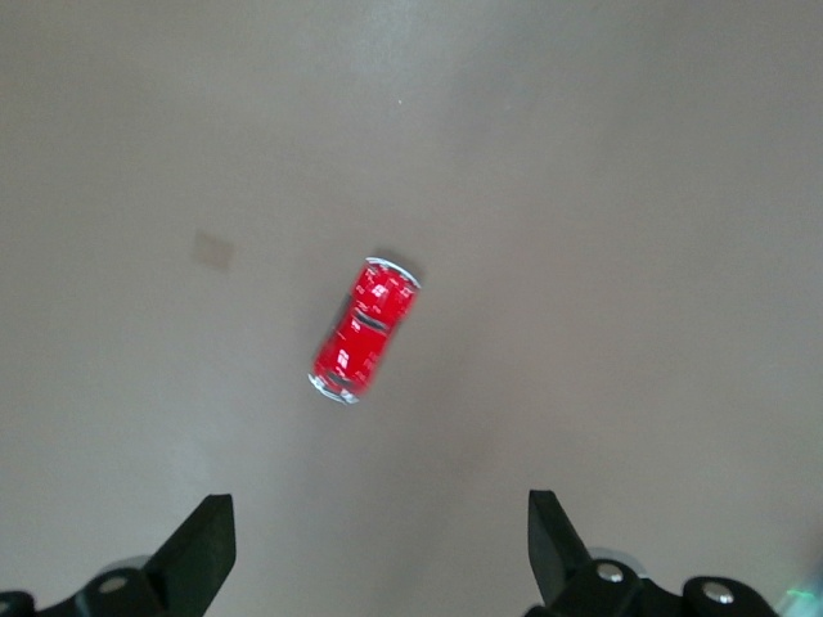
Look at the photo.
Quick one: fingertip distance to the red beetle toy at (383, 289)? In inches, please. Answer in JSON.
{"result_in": 8.7}
